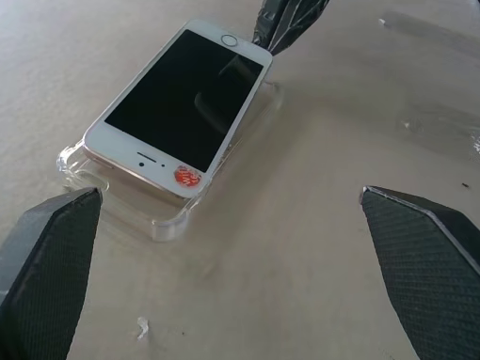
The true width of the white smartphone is fifty-five millimetres.
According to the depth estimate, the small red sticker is one hundred fifty-five millimetres from the camera.
